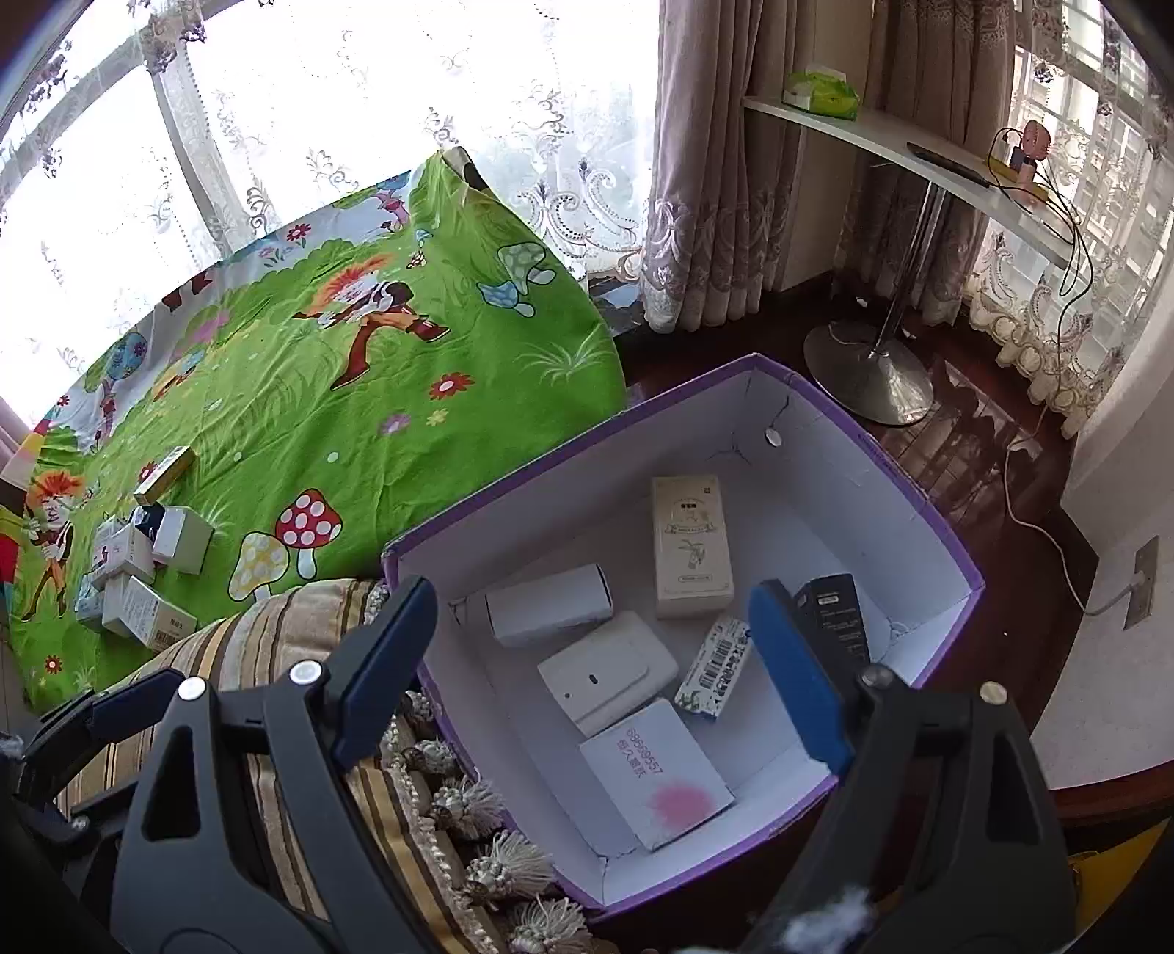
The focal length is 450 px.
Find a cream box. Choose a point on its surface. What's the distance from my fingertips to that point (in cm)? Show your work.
Where the fingertips would meet: at (598, 581), depth ≈ 12.9 cm
Cream box: at (692, 544), depth ≈ 30.6 cm
Ahead = object depth − fingertip depth = 30.6 − 12.9 = 17.7 cm
Right of the fingertips ≈ 6.7 cm
Down from the fingertips ≈ 2.5 cm
Straight-line distance = √(ahead² + right² + down²) = √(17.7² + 6.7² + 2.5²) = 19.1 cm
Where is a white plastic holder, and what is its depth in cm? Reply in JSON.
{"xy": [607, 681], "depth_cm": 27.7}
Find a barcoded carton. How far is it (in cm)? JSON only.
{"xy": [716, 668], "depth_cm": 27.6}
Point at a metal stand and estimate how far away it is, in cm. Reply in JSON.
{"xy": [866, 368], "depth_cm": 112.6}
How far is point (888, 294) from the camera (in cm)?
121.9
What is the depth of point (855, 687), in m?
0.067
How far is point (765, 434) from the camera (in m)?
0.369
